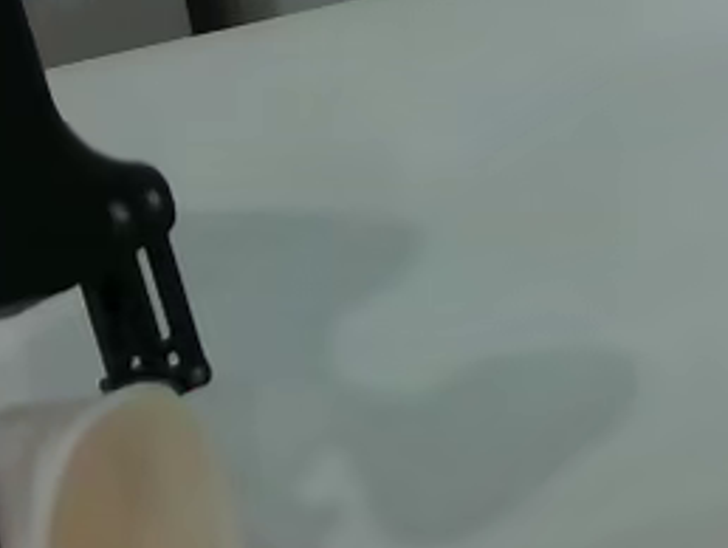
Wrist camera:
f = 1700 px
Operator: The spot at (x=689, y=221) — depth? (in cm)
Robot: About 59.8 centimeters
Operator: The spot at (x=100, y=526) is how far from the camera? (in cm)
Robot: About 37.7 centimeters
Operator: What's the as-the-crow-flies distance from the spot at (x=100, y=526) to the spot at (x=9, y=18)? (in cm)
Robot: About 11.0 centimeters
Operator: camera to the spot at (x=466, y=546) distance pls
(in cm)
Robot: About 44.8 centimeters
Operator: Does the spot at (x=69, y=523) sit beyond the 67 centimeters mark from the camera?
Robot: Nope
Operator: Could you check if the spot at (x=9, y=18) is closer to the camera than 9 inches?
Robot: Nope
